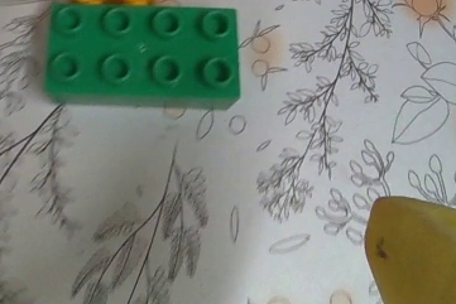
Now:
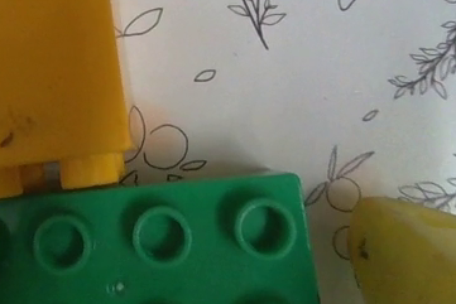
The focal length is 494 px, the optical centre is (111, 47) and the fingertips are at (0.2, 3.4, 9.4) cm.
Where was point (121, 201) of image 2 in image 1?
[148, 10]
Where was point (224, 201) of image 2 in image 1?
[199, 15]
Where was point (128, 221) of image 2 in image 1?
[151, 17]
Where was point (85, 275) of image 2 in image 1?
[127, 38]
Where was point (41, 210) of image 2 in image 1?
[109, 7]
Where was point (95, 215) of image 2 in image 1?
[135, 13]
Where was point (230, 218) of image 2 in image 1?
[201, 20]
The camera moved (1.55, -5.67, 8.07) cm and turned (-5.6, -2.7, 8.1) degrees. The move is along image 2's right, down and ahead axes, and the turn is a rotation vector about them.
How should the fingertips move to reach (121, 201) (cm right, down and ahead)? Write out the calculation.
In image 1: (148, 10)
Lens distortion: small
Without the rotation = (148, 10) rotated by (5.6, 2.7, -8.1) degrees = (163, -46)
Parallax in y = -46 − 201 = -247 px
Pixels from centre = -46 − 47 = -93 px
Depth = (focal length × move down − pixels from centre × move ahead) ÷ parallax = (494 × (-5.67) − (-93) × 8.07) ÷ (-247) = (-2800.98 − (-750.51)) ÷ (-247) = -2050.47 ÷ (-247) = 8.3 cm
Right of the camera = (x − centre x) × depth ÷ focal length = (121 − 111) × 8.3 ÷ 494 = 0.2 cm
Down from the camera = (y − centre y) × depth ÷ focal length = (201 − 47) × 8.3 ÷ 494 = 2.6 cm
Offset = (right, down, depth) − fingertips = (0.2, 2.6, 8.3) − (0.2, 3.4, 9.4) = (0.0, -0.8, -1.1) cm
Between the fingers? maybe
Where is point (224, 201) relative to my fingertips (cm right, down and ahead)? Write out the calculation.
In image 1: (199, 15)
Lens distortion: small
Without the rotation = (199, 15) rotated by (5.6, 2.7, -8.1) degrees = (215, -48)
Parallax in y = -48 − 201 = -249 px
Pixels from centre = -48 − 47 = -95 px
Depth = (focal length × move down − pixels from centre × move ahead) ÷ parallax = (494 × (-5.67) − (-95) × 8.07) ÷ (-249) = (-2800.98 − (-766.65)) ÷ (-249) = -2034.33 ÷ (-249) = 8.2 cm
Right of the camera = (x − centre x) × depth ÷ focal length = (224 − 111) × 8.2 ÷ 494 = 1.9 cm
Down from the camera = (y − centre y) × depth ÷ focal length = (201 − 47) × 8.2 ÷ 494 = 2.6 cm
Offset = (right, down, depth) − fingertips = (1.9, 2.6, 8.2) − (0.2, 3.4, 9.4) = (1.7, -0.8, -1.2) cm
Between the fingers? maybe
